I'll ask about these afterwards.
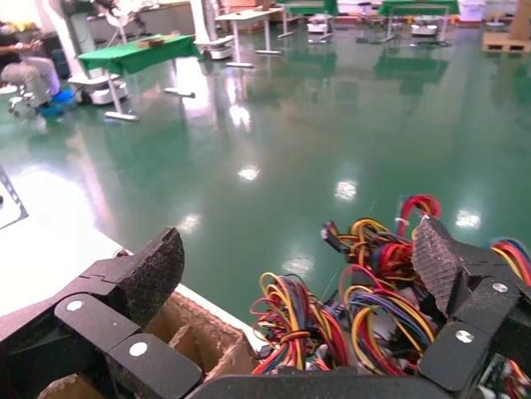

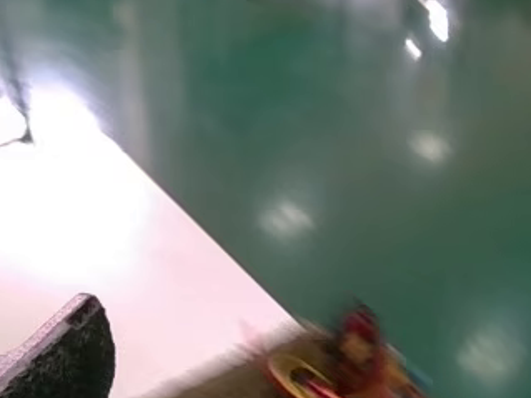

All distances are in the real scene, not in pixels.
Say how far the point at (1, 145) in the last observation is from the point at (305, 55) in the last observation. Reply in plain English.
A string stretched from the point at (1, 145) in the last observation to the point at (305, 55) in the last observation would measure 5.2 ft.
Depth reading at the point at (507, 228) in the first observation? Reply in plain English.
The camera sees the point at (507, 228) in the first observation at a depth of 5.9 ft.
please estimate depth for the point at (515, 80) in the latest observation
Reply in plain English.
The point at (515, 80) in the latest observation appears at a camera distance of 8.9 ft.
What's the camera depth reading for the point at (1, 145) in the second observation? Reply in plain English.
Seen from the camera, the point at (1, 145) in the second observation lies at a depth of 5.5 ft.
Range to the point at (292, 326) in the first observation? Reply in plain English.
The point at (292, 326) in the first observation sits 1.2 ft from the camera.
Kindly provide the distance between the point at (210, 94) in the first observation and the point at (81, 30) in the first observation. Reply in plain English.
The distance separating the point at (210, 94) in the first observation and the point at (81, 30) in the first observation is roughly 5.0 ft.
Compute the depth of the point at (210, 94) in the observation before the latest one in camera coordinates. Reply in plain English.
The point at (210, 94) in the observation before the latest one is at a depth of 13.4 ft.
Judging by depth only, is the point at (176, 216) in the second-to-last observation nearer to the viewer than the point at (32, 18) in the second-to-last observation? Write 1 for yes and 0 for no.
1
